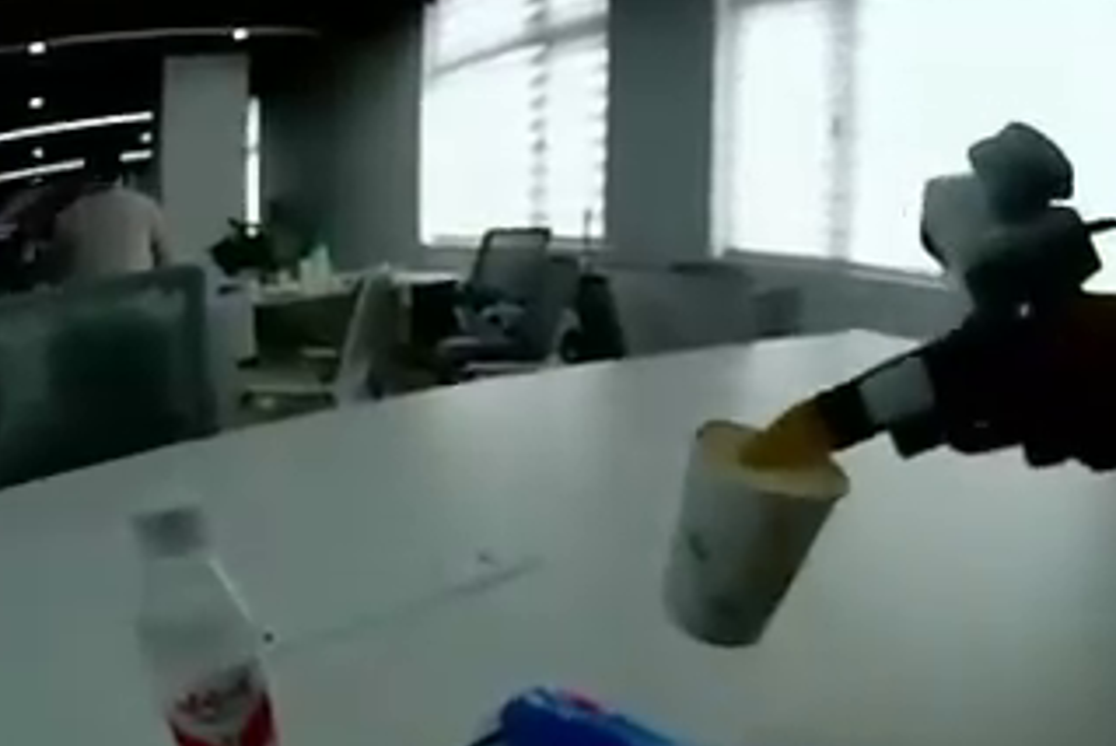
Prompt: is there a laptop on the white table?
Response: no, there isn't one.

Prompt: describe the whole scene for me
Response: it's a dim office with bright windows along the back and some chairs and desks behind a big white table. a dark gripper with an orange tip is at the rim of a tilted, pale cup. a clear bottle with a red label and something blue are near the front, and a person in a light top is in the background.

Prompt: How wide does the hand have to open to take the paper cup @ (739, 534)?
Response: 5.6 centimeters

Prompt: camera to the paper cup @ (739, 534) distance pls
Response: 29.8 centimeters

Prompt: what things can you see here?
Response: there's a pale cup, a clear bottle with a red label, something blue, a white table, office chairs, a plant and big windows.

